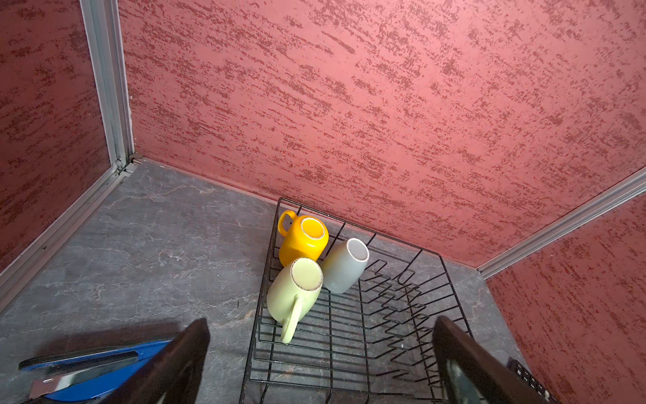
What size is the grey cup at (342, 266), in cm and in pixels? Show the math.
Actual span: about 12.0 cm
Endpoints: (325, 286), (363, 243)
Apparent span = sqrt((363 - 325)^2 + (286 - 243)^2) = 57 px
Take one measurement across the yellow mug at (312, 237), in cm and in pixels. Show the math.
Actual span: about 8.5 cm
Endpoints: (285, 238), (328, 237)
Apparent span = sqrt((328 - 285)^2 + (238 - 237)^2) = 43 px
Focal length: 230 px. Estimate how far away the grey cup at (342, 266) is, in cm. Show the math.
Depth = focal length * actual span / apparent span = 230 * 12.0 / 57 = 48.4 cm
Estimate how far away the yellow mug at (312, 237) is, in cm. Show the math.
Depth = focal length * actual span / apparent span = 230 * 8.5 / 43 = 45.5 cm
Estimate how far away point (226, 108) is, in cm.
47.4
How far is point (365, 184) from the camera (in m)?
0.603
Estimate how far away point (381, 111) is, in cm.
47.1
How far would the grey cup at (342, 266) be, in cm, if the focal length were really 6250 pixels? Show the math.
Depth = focal length * actual span / apparent span = 6250 * 12.0 / 57 = 1315.8 cm
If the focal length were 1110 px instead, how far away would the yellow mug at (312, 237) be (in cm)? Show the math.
Depth = focal length * actual span / apparent span = 1110 * 8.5 / 43 = 219.4 cm
